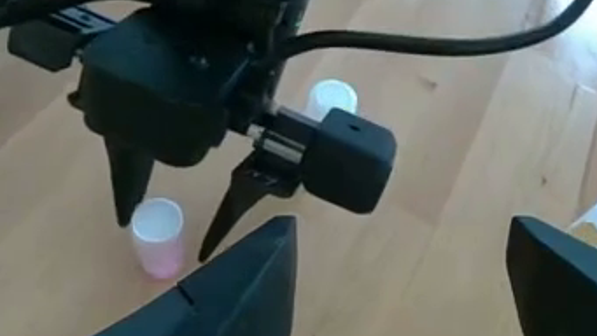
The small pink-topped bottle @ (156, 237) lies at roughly 0.301 m from the camera.
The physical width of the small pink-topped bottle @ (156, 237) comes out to 0.026 m.
